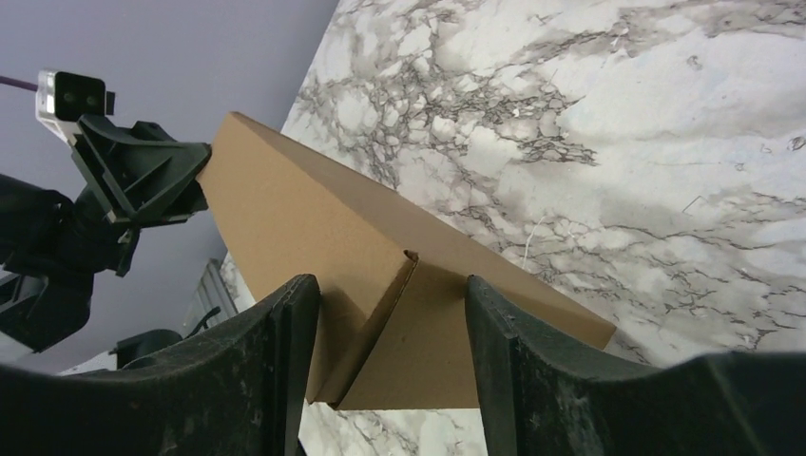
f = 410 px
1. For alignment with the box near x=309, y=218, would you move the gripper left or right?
left
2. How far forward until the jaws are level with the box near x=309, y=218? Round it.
0.04 meters
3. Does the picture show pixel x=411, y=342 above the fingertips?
no
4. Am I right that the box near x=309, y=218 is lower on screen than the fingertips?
no
